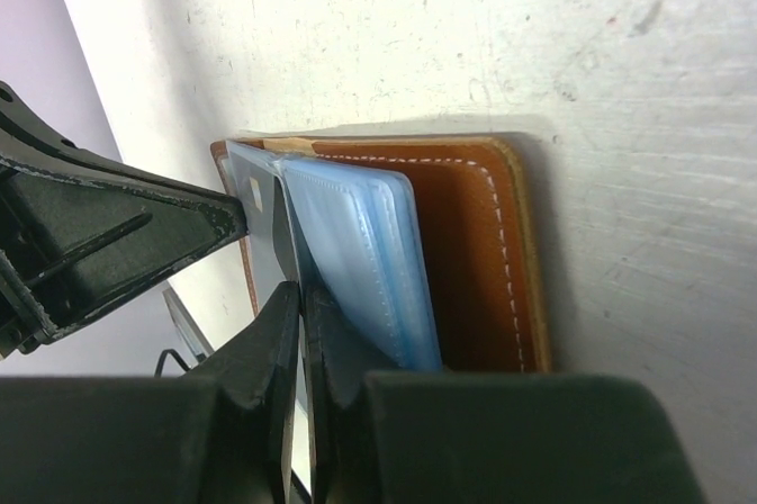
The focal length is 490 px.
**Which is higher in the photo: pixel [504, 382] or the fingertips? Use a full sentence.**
In the photo, the fingertips appear higher than pixel [504, 382].

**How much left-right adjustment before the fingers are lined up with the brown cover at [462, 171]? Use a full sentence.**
Relative to the jaws, the side-to-side position of the brown cover at [462, 171] is 27 millimetres to the right.

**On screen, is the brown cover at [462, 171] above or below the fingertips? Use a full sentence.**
In the picture, the brown cover at [462, 171] is above the fingertips.

